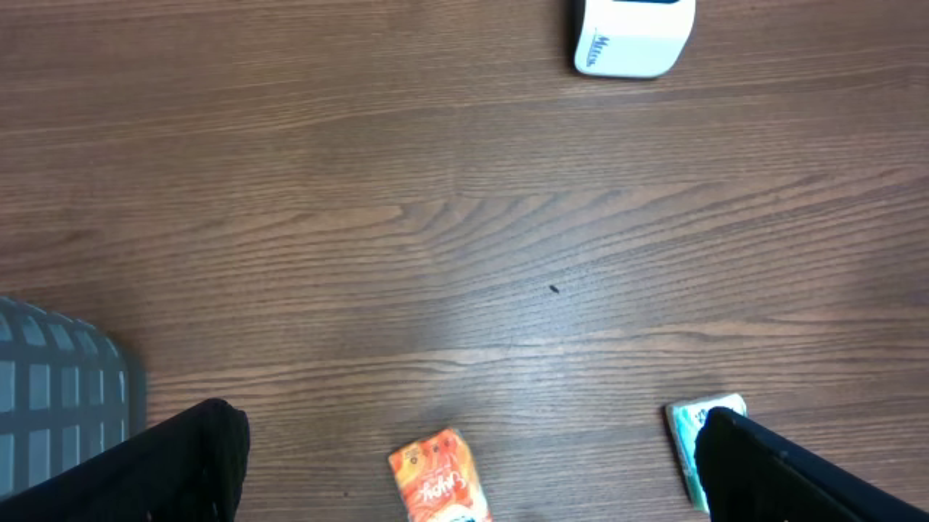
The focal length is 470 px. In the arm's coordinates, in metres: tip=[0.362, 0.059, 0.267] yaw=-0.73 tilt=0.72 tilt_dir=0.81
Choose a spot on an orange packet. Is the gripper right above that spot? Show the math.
Orange packet: at (433, 463)
Spot straight below the gripper: (454, 399)
Offset right in the image ~ -0.014 m
Offset up in the image ~ -0.042 m
Image right, in the arm's axes = (cos(yaw), sin(yaw)) = (cos(-0.73), sin(-0.73)) = (0.745, -0.667)
Image up, in the arm's axes = (-sin(yaw), cos(yaw)) = (0.667, 0.745)
Move = offset right * image right + offset up * image up = -0.014 * (0.745, -0.667) + (-0.042) * (0.667, 0.745) = (-0.038, -0.022) m
Target = tip + move = (0.362, 0.059) + (-0.038, -0.022) = (0.324, 0.037) m
Distance to move = sqrt((-0.038)**2 + (-0.022)**2) = 0.044 m
Lined up (within 0.02 m)? 0.044 >= 0.02, so no
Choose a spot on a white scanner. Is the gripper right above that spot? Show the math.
White scanner: at (633, 31)
Spot straight below the gripper: (454, 399)
Offset right in the image ~ 0.141 m
Offset up in the image ~ 0.290 m
Image right, in the arm's axes = (cos(yaw), sin(yaw)) = (cos(-0.73), sin(-0.73)) = (0.745, -0.667)
Image up, in the arm's axes = (-sin(yaw), cos(yaw)) = (0.667, 0.745)
Move = offset right * image right + offset up * image up = 0.141 * (0.745, -0.667) + 0.290 * (0.667, 0.745) = (0.298, 0.122) m
Target = tip + move = (0.362, 0.059) + (0.298, 0.122) = (0.660, 0.181) m
Distance to move = sqrt(0.298**2 + 0.122**2) = 0.322 m
Lined up (within 0.02 m)? 0.322 >= 0.02, so no
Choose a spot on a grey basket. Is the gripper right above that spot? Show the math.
Grey basket: at (73, 382)
Spot straight below the gripper: (454, 399)
Offset right in the image ~ -0.214 m
Offset up in the image ~ 0.008 m
Image right, in the arm's axes = (cos(yaw), sin(yaw)) = (cos(-0.73), sin(-0.73)) = (0.745, -0.667)
Image up, in the arm's axes = (-sin(yaw), cos(yaw)) = (0.667, 0.745)
Move = offset right * image right + offset up * image up = -0.214 * (0.745, -0.667) + 0.008 * (0.667, 0.745) = (-0.154, 0.149) m
Target = tip + move = (0.362, 0.059) + (-0.154, 0.149) = (0.208, 0.208) m
Distance to move = sqrt((-0.154)**2 + 0.149**2) = 0.214 m
Lined up (within 0.02 m)? 0.214 >= 0.02, so no
